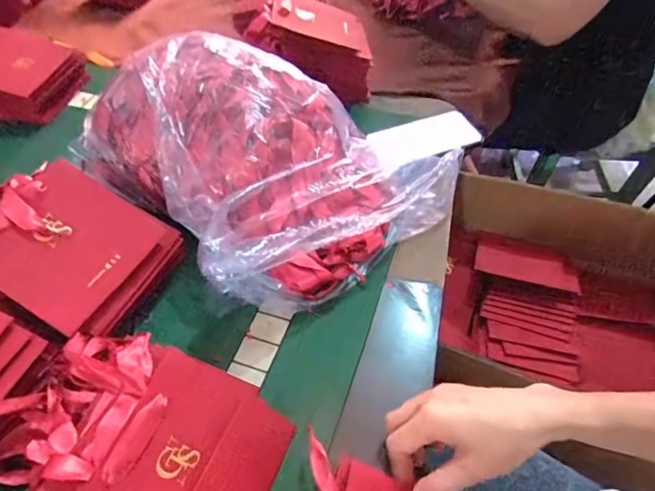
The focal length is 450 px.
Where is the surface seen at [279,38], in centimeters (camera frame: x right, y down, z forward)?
(-7.0, -30.3, 65.6)

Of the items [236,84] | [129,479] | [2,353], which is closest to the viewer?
[129,479]

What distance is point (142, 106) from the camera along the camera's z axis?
532mm

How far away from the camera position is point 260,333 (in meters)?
0.483

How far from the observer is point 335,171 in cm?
50.3

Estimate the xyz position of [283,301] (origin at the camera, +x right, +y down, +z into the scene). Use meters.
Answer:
(-0.047, 0.060, 0.478)

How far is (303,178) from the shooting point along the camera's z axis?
483 millimetres

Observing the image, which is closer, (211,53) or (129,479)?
(129,479)

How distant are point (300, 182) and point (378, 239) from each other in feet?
0.389

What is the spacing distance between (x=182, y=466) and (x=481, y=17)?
33.74 inches

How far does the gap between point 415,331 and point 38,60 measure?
734mm

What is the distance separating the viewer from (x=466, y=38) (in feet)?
2.962

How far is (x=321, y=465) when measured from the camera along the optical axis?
0.350 metres

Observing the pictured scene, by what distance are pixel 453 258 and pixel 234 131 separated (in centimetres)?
47.3

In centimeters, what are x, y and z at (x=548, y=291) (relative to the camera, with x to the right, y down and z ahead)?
(36.7, 7.6, 74.6)

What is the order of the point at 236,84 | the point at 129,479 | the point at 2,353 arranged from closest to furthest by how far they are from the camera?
the point at 129,479 → the point at 2,353 → the point at 236,84

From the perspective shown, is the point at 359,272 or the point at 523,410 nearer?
the point at 523,410

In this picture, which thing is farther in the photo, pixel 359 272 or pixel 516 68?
pixel 516 68

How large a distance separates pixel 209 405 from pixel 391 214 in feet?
0.876

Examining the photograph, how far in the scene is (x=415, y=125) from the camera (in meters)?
0.643

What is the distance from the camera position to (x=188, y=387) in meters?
0.366

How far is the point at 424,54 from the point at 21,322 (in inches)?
26.48

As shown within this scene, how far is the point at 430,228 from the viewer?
0.556 metres
